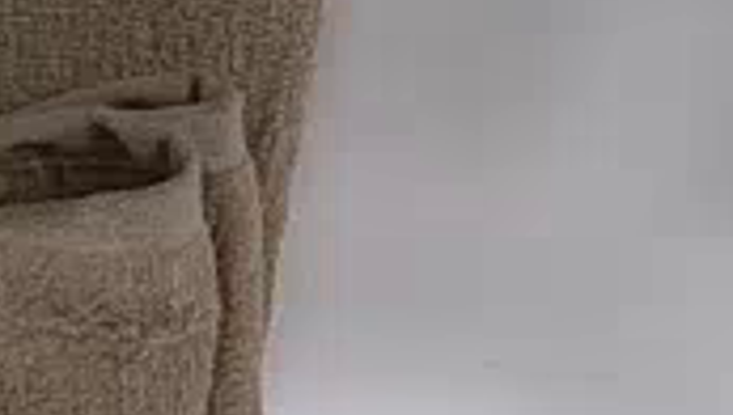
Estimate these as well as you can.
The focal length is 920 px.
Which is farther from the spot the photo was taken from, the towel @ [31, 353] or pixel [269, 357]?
Pixel [269, 357]
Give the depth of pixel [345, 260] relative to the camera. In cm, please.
About 27.0 centimetres
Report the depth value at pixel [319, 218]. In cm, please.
About 26.1 centimetres
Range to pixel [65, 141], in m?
About 0.215 metres
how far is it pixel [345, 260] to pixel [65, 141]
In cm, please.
About 9.1 centimetres
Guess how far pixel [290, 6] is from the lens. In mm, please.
About 239 millimetres
